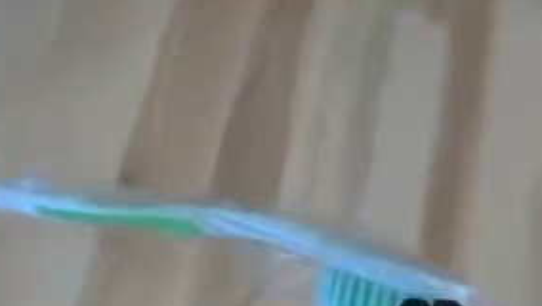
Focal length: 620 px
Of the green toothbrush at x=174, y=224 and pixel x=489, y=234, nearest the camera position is the green toothbrush at x=174, y=224.
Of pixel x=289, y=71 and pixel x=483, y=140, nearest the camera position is pixel x=289, y=71.
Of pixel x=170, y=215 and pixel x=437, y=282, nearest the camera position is pixel x=170, y=215.
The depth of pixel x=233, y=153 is 32.5 centimeters.
